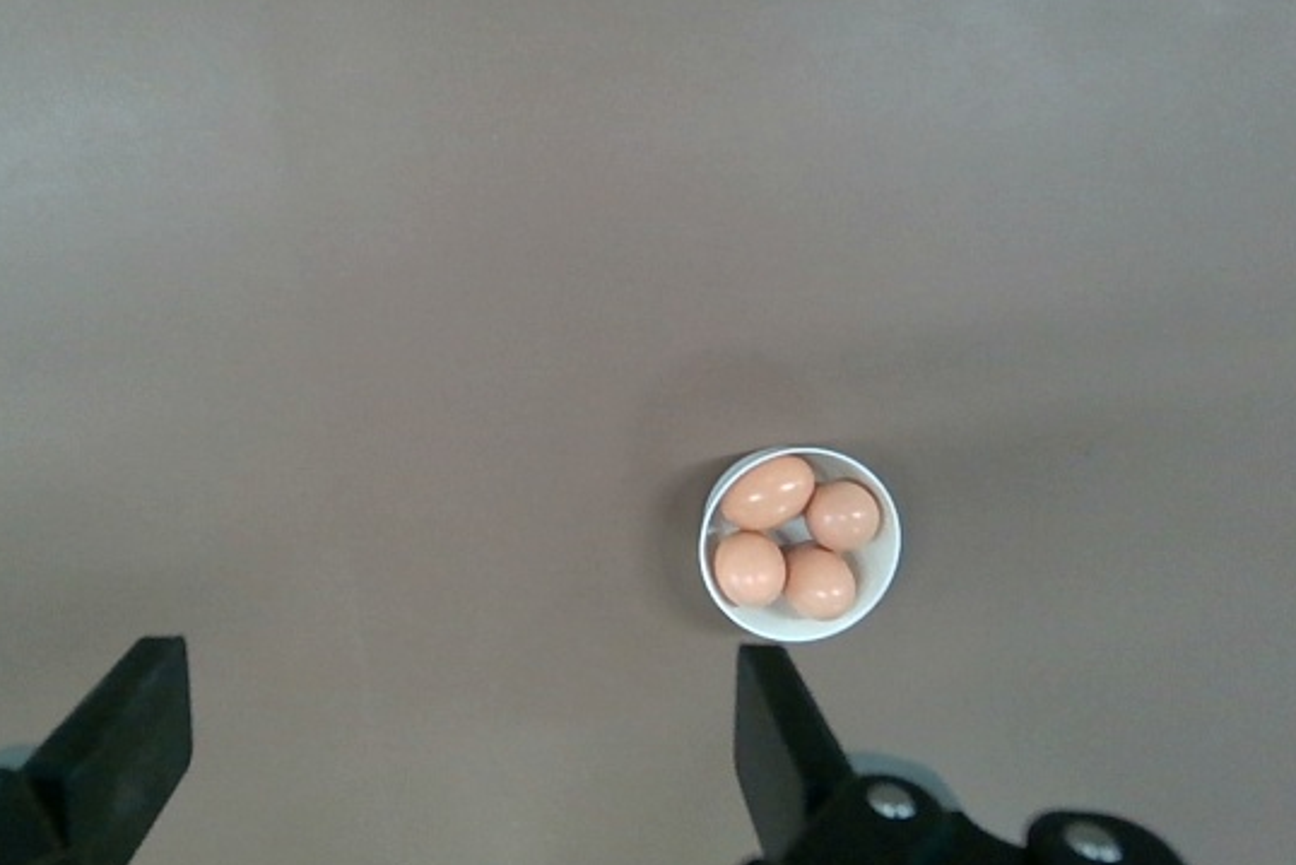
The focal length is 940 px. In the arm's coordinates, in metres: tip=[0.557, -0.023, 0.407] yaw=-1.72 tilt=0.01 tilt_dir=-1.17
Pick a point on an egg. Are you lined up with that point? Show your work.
Egg: pixel (772, 495)
Going straight down, the gripper lands at: (503, 349)
Error right in the picture ≈ 0.156 m
Error up in the picture ≈ -0.083 m
Picture right, in the arm's axes = (cos(yaw), sin(yaw)) = (cos(-1.72), sin(-1.72)) = (-0.149, -0.989)
Picture up, in the arm's axes = (-sin(yaw), cos(yaw)) = (0.989, -0.149)
Move = error right * picture right + error up * picture up = 0.156 * (-0.149, -0.989) + (-0.083) * (0.989, -0.149) = (-0.105, -0.142) m
Goal = tip + move = (0.557, -0.023) + (-0.105, -0.142) = (0.452, -0.165) m
Length of the move = sqrt((-0.105)^2 + (-0.142)^2) = 0.177 m
Lined up (within 0.02 m)? 0.177 >= 0.02, so no
